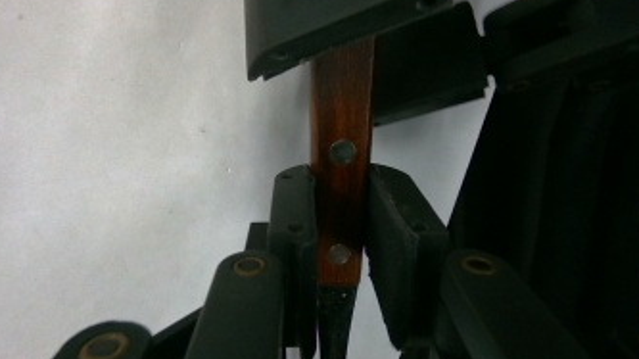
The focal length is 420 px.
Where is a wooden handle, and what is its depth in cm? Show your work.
Position in the image: (342, 66)
Opposite edges: (311, 162), (369, 162)
Apparent span = 369 - 311 = 58 px
True span: about 1.2 cm
Distance from the camera = focal length * true span / apparent span = 420 * 1.2 / 58 = 8.7 cm
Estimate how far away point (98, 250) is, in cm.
12.0
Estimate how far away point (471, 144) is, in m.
0.144
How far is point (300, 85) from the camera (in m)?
0.129
